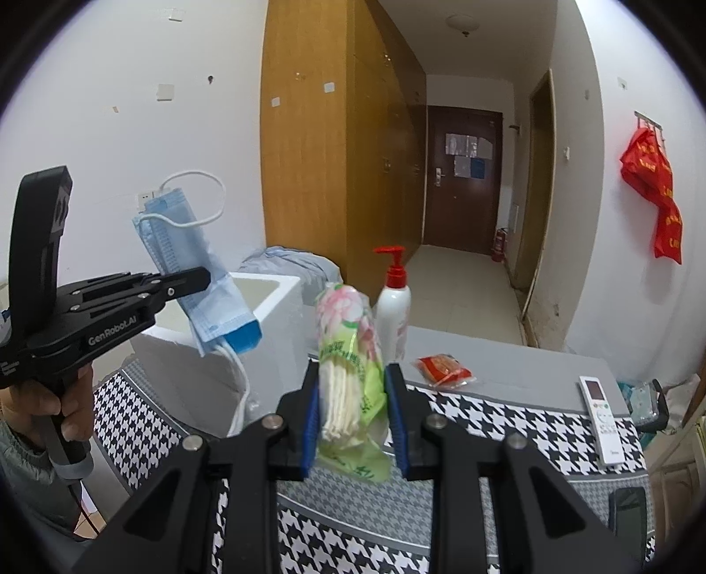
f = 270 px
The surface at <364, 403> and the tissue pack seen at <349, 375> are 0.011 meters apart.
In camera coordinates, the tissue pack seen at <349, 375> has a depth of 0.095 meters.
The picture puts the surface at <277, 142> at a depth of 1.356 meters.
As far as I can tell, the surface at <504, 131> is 2.607 meters from the camera.
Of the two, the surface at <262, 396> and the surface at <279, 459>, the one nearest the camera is the surface at <279, 459>.
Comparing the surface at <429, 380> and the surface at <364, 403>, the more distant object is the surface at <429, 380>.
